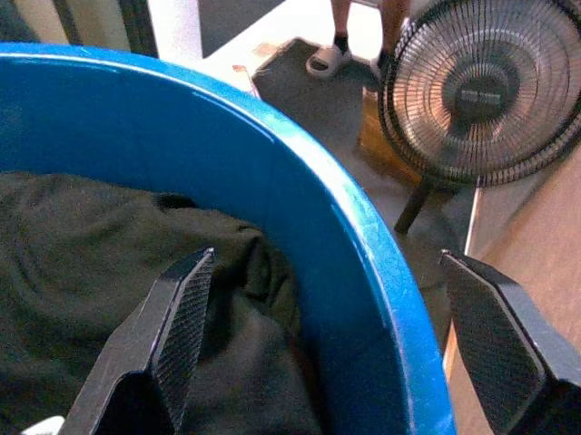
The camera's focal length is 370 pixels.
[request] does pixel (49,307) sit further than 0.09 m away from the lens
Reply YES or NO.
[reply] YES.
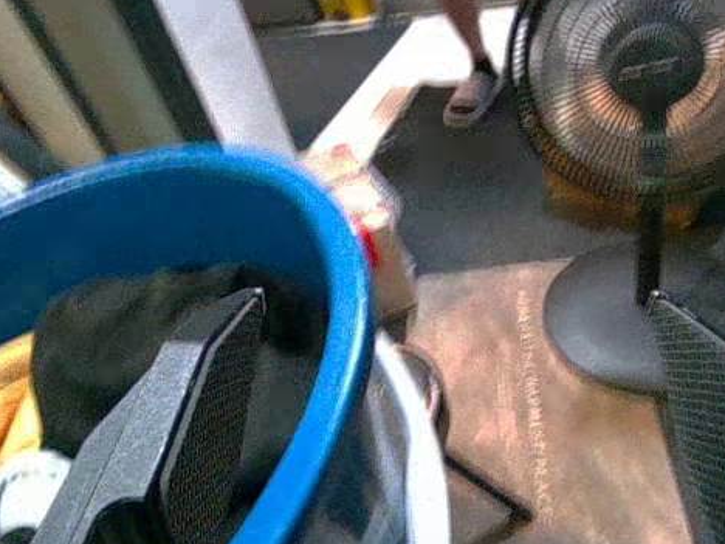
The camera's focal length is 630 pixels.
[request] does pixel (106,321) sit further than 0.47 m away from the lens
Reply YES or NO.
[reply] NO.
